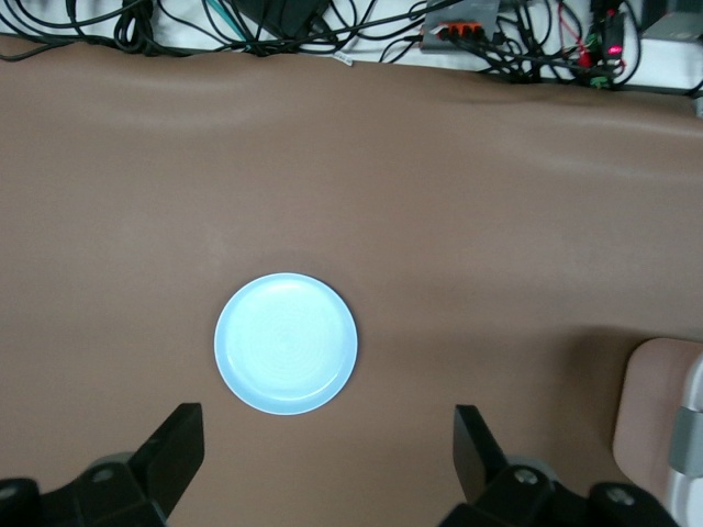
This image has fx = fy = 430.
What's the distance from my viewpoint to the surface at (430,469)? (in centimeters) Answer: That's 57.5 cm.
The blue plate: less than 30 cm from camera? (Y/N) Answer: N.
